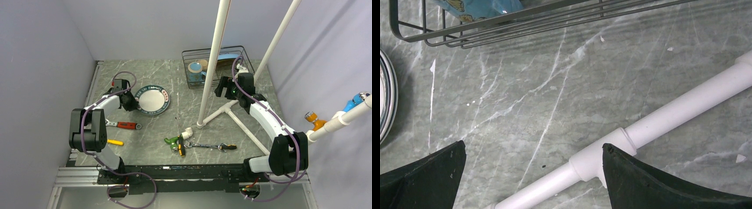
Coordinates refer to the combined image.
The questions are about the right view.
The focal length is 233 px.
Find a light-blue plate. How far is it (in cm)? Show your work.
Location: (470, 1)
Endpoints: (441, 6), (522, 6)
Size in the image = 522 − 441 = 81 px
Physical size ≈ 9.2 cm
Depth = focal length × physical size ÷ size in the image = 233 × 9.2 ÷ 81 = 26.5 cm
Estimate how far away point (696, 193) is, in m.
0.069
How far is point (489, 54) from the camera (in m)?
0.336
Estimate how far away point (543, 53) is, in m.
0.308
